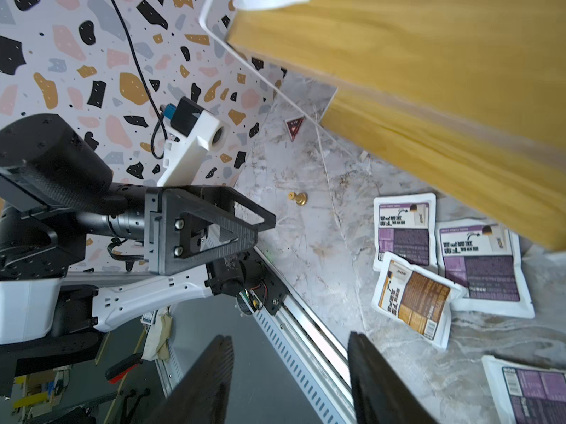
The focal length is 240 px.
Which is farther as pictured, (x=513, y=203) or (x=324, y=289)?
(x=324, y=289)

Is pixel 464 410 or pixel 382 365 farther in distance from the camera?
pixel 464 410

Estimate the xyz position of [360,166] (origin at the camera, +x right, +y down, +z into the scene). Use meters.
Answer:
(0.156, -0.085, 0.473)

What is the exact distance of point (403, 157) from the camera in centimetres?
26.2

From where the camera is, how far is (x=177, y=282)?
0.458m

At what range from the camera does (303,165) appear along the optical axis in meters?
0.572

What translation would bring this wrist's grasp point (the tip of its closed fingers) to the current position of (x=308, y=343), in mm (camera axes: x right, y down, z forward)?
(48, 198, 385)

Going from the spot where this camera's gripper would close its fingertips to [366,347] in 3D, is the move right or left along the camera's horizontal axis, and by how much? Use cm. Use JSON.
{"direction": "right", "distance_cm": 2.5}

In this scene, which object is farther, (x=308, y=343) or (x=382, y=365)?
(x=308, y=343)

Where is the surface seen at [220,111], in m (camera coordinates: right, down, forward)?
(-0.177, -0.268, 0.683)

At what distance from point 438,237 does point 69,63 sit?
0.737m

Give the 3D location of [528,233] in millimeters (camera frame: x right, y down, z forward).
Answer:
(205, 16, 191)

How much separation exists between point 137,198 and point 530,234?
348mm

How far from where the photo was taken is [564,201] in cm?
17.8

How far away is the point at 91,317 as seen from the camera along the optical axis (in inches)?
15.41

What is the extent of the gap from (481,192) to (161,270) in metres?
0.289

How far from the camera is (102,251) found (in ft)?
2.190

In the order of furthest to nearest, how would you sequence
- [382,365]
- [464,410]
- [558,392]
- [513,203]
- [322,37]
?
[464,410], [558,392], [513,203], [322,37], [382,365]

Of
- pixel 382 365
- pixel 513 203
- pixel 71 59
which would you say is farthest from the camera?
pixel 71 59

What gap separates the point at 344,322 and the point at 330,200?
22.5cm

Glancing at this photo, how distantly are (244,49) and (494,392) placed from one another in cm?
46.8

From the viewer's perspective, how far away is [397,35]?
0.356 feet

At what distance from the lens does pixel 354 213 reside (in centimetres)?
46.5

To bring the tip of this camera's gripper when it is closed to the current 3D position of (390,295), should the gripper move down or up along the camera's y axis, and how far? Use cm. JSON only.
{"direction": "down", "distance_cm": 7.8}

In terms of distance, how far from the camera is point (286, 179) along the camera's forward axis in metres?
0.601

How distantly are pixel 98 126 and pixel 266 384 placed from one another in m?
0.657

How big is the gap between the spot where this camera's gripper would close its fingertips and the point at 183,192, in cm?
14.9
